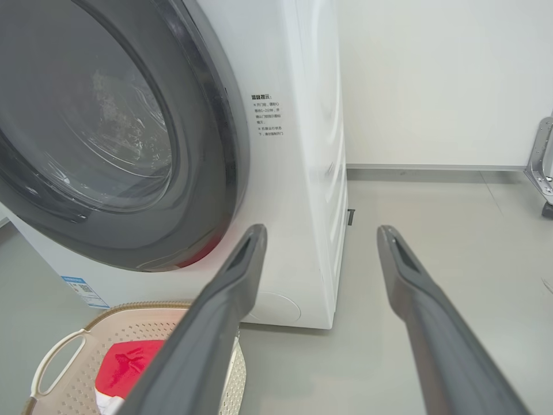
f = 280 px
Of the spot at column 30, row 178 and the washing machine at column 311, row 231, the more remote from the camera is the spot at column 30, row 178.
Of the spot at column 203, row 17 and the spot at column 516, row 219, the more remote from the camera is the spot at column 516, row 219.
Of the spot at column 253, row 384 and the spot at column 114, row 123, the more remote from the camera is the spot at column 253, row 384.
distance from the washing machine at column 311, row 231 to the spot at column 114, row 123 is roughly 32.0 cm
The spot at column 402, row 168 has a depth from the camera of 89.9 cm.
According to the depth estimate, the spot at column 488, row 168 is 80.5 cm from the camera.
